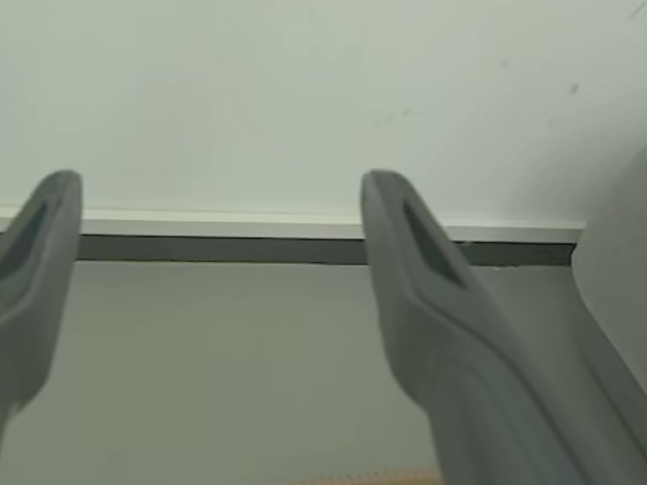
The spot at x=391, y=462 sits 68.6 cm from the camera.
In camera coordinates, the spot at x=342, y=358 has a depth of 75.7 cm.
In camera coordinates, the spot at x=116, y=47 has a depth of 60.1 cm.
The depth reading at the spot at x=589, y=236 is 73.0 cm.
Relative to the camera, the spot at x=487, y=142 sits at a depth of 78.4 cm.
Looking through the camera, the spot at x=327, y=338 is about 77.1 cm away.
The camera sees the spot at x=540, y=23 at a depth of 69.5 cm.
